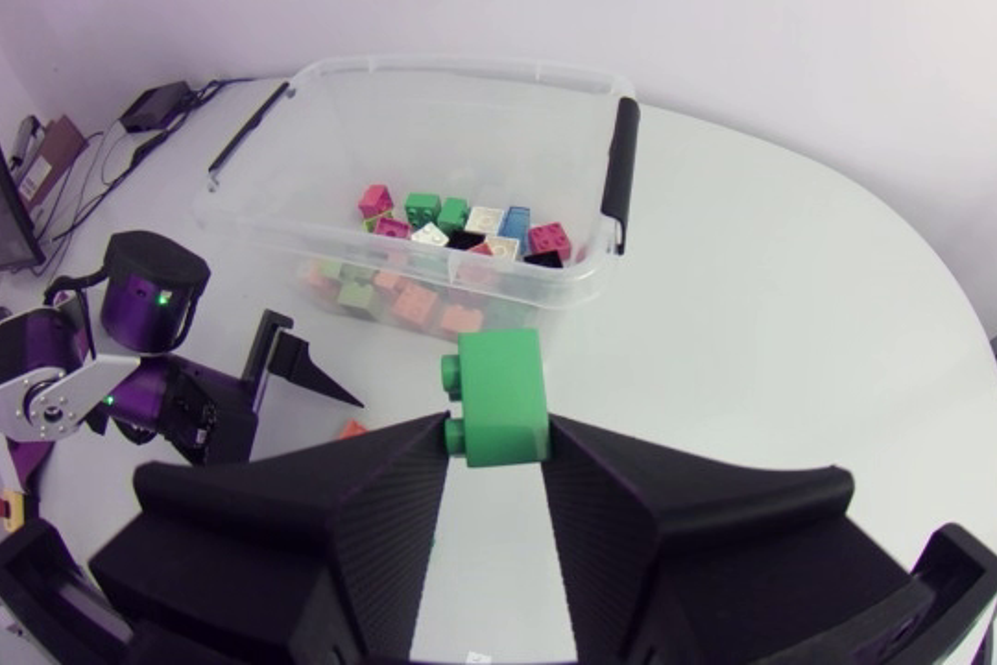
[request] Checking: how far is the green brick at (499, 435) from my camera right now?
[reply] 9.8 centimeters
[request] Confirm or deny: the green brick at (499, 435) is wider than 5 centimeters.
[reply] No
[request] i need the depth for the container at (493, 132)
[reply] 32.4 centimeters
